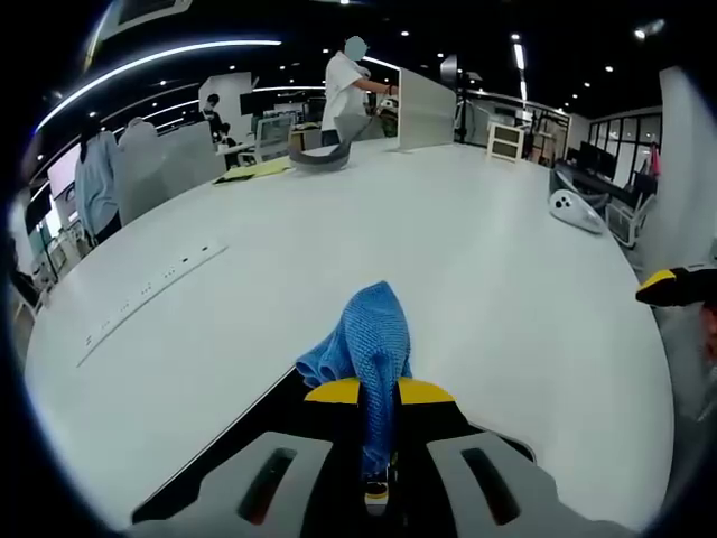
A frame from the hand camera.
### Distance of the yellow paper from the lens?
677 millimetres

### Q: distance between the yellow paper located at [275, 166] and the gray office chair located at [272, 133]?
1821 millimetres

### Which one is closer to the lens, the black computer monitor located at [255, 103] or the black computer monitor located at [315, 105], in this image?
the black computer monitor located at [255, 103]

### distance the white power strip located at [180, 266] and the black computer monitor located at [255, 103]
3932 millimetres

